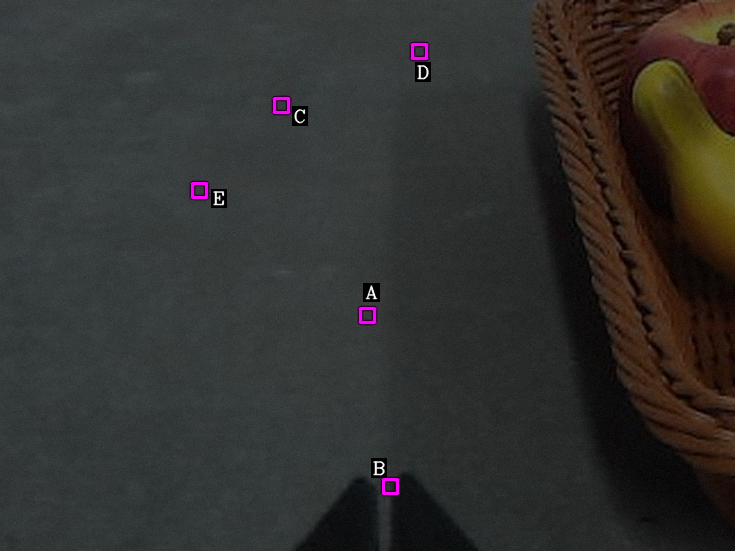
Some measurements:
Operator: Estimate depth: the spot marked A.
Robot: 34.9 cm
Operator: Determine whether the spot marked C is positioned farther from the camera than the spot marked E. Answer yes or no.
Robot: Yes
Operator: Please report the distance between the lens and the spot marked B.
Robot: 28.2 cm
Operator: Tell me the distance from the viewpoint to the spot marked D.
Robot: 54.5 cm
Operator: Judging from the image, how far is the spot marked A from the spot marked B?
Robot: 8.0 cm
